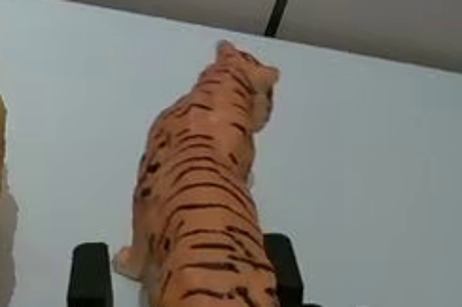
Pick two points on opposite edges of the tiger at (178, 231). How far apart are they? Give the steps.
Physical size ≈ 2.9 cm
Opposite edges: (133, 231), (262, 231)
Apparent size = 262 − 133 = 129 px
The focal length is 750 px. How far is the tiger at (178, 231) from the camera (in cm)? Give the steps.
Depth = focal length × physical size / apparent size = 750 × 2.9 / 129 = 16.9 cm
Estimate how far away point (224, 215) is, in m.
0.159
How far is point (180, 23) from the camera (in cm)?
30.4
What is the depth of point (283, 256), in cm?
16.6
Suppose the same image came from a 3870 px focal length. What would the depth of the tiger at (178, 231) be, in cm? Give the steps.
Depth = focal length × physical size / apparent size = 3870 × 2.9 / 129 = 87.0 cm
